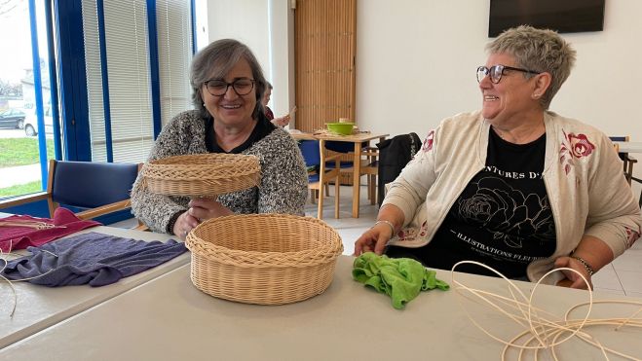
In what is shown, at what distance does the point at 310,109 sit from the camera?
601cm

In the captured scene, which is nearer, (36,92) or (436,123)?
(36,92)

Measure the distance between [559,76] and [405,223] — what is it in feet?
2.19

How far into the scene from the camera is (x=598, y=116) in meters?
4.89

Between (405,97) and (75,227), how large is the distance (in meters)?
4.74

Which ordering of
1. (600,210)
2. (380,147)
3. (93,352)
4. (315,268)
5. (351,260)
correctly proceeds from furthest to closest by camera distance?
(380,147)
(600,210)
(351,260)
(315,268)
(93,352)

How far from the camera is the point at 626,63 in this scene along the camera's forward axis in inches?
185

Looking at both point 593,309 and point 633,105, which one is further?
point 633,105

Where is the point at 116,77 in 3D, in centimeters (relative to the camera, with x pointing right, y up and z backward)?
(-180, 91, -422)

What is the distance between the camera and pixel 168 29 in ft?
15.8

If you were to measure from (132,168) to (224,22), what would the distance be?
4.22 m

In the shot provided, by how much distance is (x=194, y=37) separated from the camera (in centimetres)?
526

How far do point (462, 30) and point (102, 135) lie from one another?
3.84 metres

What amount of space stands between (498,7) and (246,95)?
4330 millimetres

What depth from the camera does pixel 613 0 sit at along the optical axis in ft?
15.3

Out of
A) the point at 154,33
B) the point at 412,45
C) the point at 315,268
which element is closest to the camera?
the point at 315,268

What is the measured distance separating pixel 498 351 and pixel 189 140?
124 centimetres

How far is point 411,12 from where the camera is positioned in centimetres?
546

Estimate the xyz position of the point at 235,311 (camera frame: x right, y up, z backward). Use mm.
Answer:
(-147, -226, -823)

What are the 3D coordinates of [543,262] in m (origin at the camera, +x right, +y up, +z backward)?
(0.65, -0.24, -1.40)

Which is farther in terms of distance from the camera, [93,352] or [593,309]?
[593,309]

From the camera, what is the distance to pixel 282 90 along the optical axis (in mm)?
5859

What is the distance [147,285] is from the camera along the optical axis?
94 cm
